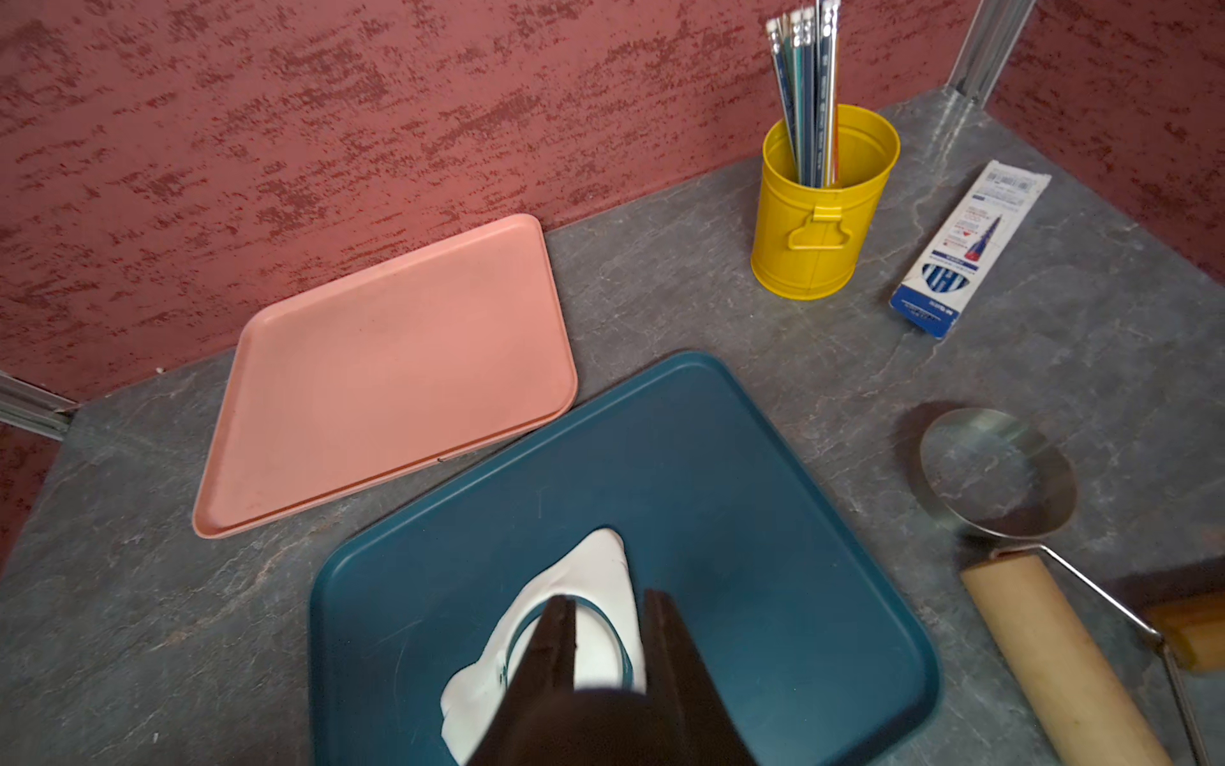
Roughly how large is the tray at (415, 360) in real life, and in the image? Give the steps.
Actual size ≈ 38.2 cm
Edges: (215, 430), (560, 309)
Size in pixels = √((560 − 215)² + (430 − 309)²) = 366 px
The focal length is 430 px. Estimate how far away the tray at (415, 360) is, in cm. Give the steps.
Depth = focal length × actual size / size in pixels = 430 × 38.2 / 366 = 44.9 cm
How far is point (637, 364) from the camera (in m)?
0.395
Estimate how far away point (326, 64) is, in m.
0.360
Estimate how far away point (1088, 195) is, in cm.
38.1
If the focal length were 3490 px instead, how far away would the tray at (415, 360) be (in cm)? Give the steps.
Depth = focal length × actual size / size in pixels = 3490 × 38.2 / 366 = 364.3 cm
